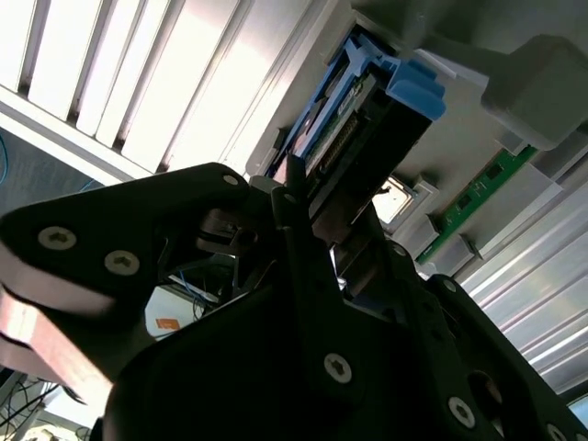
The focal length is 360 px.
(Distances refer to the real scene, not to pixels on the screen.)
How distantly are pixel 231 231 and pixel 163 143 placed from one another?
0.215 meters

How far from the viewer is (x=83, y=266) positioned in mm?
65

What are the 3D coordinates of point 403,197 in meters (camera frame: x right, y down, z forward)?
(0.085, -0.016, 0.278)

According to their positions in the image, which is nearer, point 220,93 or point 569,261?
point 220,93

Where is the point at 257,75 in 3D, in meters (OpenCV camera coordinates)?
(-0.025, -0.102, 0.259)

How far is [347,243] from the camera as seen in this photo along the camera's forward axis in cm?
13.6

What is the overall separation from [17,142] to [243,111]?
1308mm

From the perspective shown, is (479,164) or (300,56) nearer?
(300,56)

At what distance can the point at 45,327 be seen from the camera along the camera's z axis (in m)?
0.064

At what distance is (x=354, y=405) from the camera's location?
60 mm

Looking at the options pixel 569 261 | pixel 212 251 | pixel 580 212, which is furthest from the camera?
pixel 569 261

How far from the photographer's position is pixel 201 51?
0.254m

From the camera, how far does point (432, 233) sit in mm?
280

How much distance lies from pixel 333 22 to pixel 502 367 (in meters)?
0.220

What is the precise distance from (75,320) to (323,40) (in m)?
0.230

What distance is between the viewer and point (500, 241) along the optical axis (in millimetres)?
308

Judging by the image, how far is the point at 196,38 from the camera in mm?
250

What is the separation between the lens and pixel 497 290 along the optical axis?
336mm

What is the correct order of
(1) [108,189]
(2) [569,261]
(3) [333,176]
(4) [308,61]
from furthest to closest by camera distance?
(2) [569,261] > (4) [308,61] > (3) [333,176] > (1) [108,189]

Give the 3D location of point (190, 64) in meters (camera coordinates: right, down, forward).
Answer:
(-0.073, -0.110, 0.259)

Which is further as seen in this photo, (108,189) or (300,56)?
(300,56)

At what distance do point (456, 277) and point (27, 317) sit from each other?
0.968 ft

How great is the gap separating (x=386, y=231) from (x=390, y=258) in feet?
0.614
